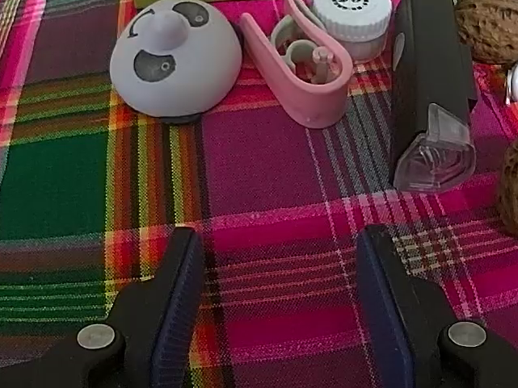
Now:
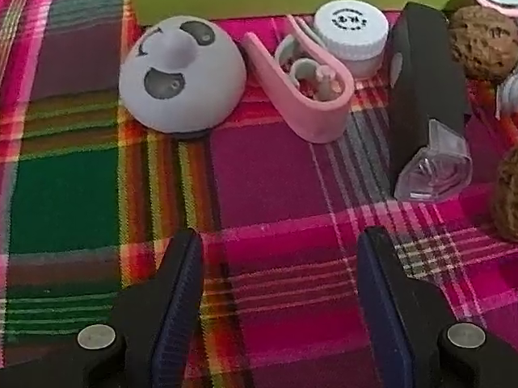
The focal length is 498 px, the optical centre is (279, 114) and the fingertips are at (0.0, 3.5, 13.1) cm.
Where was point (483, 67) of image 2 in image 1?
[492, 49]
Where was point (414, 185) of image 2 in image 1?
[414, 174]
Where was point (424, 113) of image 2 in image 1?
[425, 98]
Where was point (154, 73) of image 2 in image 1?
[144, 55]
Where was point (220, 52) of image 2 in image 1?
[213, 33]
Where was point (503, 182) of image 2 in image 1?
[509, 172]
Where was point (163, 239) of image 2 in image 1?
[150, 227]
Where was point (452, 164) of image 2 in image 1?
[455, 152]
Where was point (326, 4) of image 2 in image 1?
out of view
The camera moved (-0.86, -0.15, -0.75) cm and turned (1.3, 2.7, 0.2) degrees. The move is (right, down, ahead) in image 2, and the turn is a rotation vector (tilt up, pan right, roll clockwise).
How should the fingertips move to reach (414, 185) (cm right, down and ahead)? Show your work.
Match in image 1: (414, 174)
Lens distortion: small
With the camera's turn undone = (414, 174) rotated by (-1.3, -2.7, -0.2) degrees = (390, 184)
Parallax in x = 390 − 414 = -24 px
Pixels from centre = 390 − 279 = 111 px
Depth = (focal length × move right − pixels from centre × move ahead) ÷ parallax = (498 × (-0.86) − 111 × (-0.75)) ÷ (-24) = (-428.28 − (-83.25)) ÷ (-24) = -345.03 ÷ (-24) = 14.4 cm
Right of the camera = (x − centre x) × depth ÷ focal length = (414 − 279) × 14.4 ÷ 498 = 3.9 cm
Down from the camera = (y − centre y) × depth ÷ focal length = (185 − 114) × 14.4 ÷ 498 = 2.1 cm
Offset = (right, down, depth) − fingertips = (3.9, 2.1, 14.4) − (0.0, 3.5, 13.1) = (3.9, -1.4, 1.3) cm
Between the fingers? no
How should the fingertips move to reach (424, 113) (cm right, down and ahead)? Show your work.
Match in image 1: (425, 98)
Lens distortion: small
With the camera's turn undone = (425, 98) rotated by (-1.3, -2.7, -0.2) degrees = (400, 109)
Parallax in x = 400 − 424 = -24 px
Pixels from centre = 400 − 279 = 121 px
Depth = (focal length × move right − pixels from centre × move ahead) ÷ parallax = (498 × (-0.86) − 121 × (-0.75)) ÷ (-24) = (-428.28 − (-90.75)) ÷ (-24) = -337.53 ÷ (-24) = 14.1 cm
Right of the camera = (x − centre x) × depth ÷ focal length = (424 − 279) × 14.1 ÷ 498 = 4.1 cm
Down from the camera = (y − centre y) × depth ÷ focal length = (113 − 114) × 14.1 ÷ 498 = 0.0 cm
Offset = (right, down, depth) − fingertips = (4.1, 0.0, 14.1) − (0.0, 3.5, 13.1) = (4.1, -3.5, 1.0) cm
Between the fingers? no
